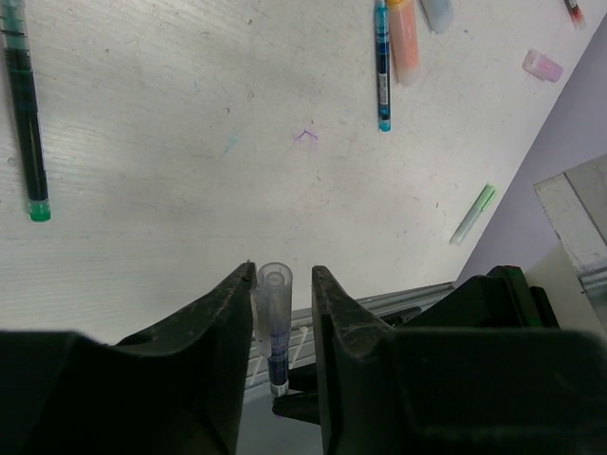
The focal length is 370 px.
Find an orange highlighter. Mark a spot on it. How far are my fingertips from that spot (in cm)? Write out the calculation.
Where the fingertips would meet: at (282, 273), depth ≈ 14.9 cm
Orange highlighter: at (403, 28), depth ≈ 30.4 cm
Ahead = object depth - fingertip depth = 30.4 - 14.9 = 15.5 cm
Right of the fingertips ≈ 9.3 cm
Down from the fingertips ≈ -18.3 cm
Distance = sqrt(ahead^2 + right^2 + down^2) = sqrt(15.5^2 + 9.3^2 + (-18.3)^2) = 25.7 cm
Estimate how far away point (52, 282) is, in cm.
22.7
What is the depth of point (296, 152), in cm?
31.0
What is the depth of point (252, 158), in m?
0.28
